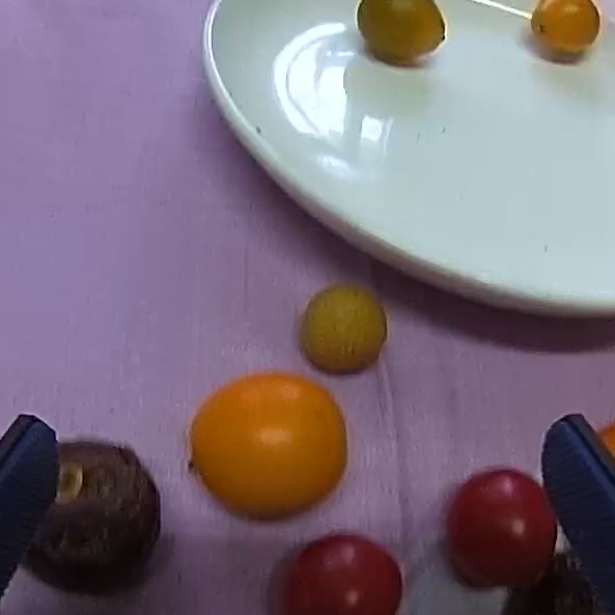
Teleop here, how wide is the small yellow-green fruit so I can set the jaws? [mm] 26
Compute the depth of the small yellow-green fruit in camera coordinates. [mm] 181
Compute the depth of the white plate in camera coordinates. [mm] 232
